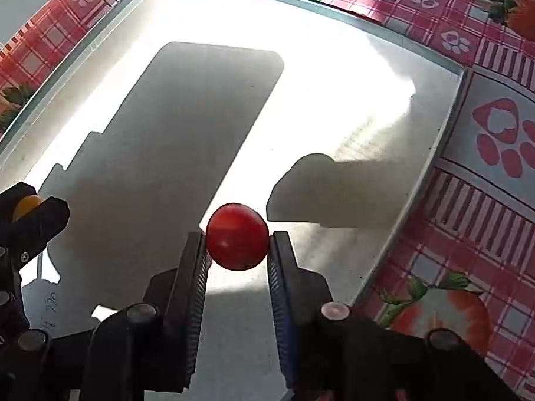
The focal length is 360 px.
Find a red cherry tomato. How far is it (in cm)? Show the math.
Pixel: (237, 237)
Endpoints: (237, 203), (237, 271)
Apparent span = 271 - 203 = 68 px
True span ≈ 2.3 cm
Distance from the camera = focal length · true span / apparent span = 360 · 2.3 / 68 = 12.2 cm
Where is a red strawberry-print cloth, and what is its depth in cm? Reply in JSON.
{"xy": [510, 140], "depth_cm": 14.7}
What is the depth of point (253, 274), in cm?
15.3
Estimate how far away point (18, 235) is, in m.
0.14
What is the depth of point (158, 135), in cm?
20.0
